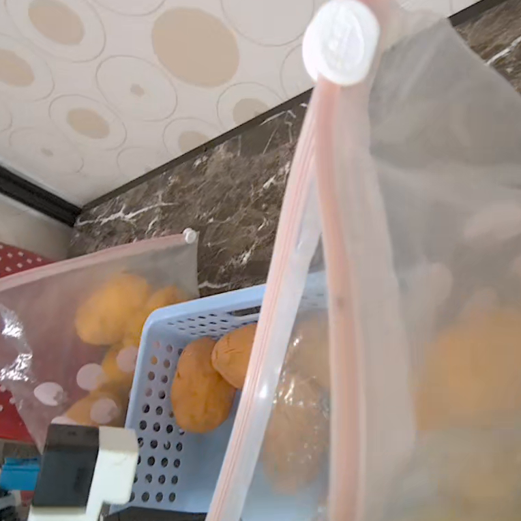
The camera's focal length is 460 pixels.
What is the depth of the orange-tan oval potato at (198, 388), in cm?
42.6
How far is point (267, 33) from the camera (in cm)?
53.8
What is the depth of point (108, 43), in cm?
55.6
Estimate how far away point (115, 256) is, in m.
0.475
